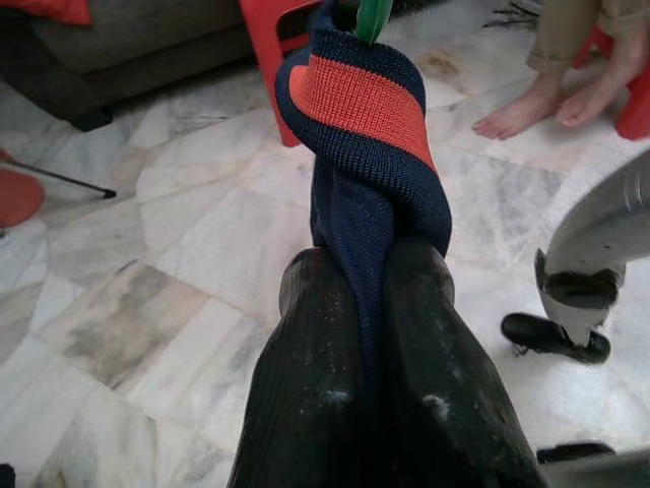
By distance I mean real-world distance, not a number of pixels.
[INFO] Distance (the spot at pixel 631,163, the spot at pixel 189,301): 37 inches
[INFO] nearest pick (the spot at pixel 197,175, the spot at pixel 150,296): the spot at pixel 150,296
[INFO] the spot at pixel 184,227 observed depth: 46 inches
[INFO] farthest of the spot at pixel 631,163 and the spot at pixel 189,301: the spot at pixel 189,301
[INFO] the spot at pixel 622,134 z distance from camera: 41 inches
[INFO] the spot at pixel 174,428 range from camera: 35 inches
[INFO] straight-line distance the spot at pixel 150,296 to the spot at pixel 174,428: 14 inches
